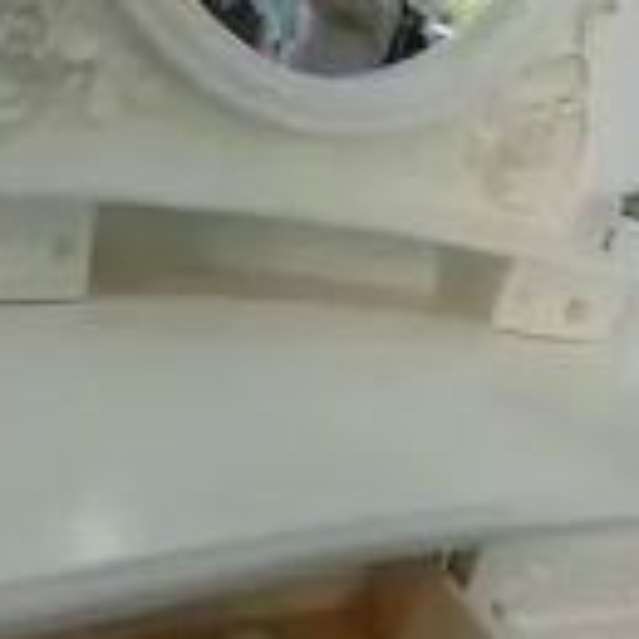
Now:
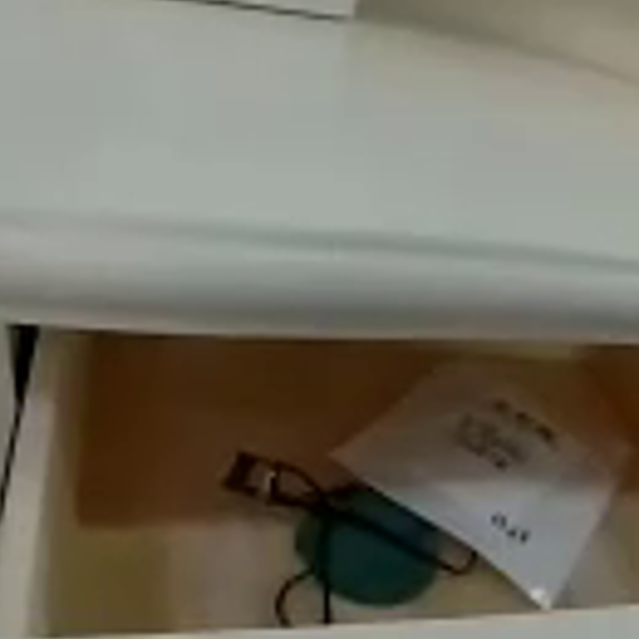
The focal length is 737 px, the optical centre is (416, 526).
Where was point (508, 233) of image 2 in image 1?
[172, 542]
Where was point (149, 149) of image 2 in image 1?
out of view
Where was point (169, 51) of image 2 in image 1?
out of view
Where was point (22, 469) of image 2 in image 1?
out of view
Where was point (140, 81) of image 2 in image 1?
out of view
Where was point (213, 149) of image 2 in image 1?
out of view
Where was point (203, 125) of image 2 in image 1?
out of view
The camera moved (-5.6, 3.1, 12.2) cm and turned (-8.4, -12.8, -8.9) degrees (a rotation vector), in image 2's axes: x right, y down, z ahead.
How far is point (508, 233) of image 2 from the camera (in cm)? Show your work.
Match in image 1: (172, 542)
Lens distortion: too large to triangulate
Depth by eye ≈ 19.5 cm
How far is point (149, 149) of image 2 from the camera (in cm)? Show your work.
Match in image 1: out of view, so can't triangulate
Depth by eye ≈ 18.1 cm
